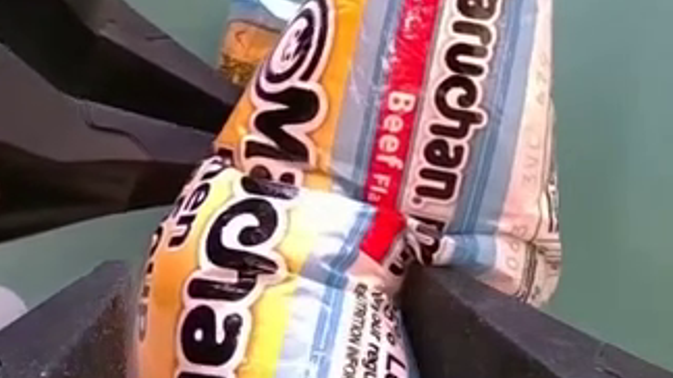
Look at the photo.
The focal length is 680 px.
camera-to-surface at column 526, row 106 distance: 10.5 cm
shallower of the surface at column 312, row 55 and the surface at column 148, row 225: the surface at column 312, row 55
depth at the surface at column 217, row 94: 16.1 cm
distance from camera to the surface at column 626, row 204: 13.6 cm
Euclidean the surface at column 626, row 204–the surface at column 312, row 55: 6.8 cm
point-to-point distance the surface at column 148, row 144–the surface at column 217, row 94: 2.5 cm
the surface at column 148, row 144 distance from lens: 14.4 cm
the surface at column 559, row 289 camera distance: 13.9 cm
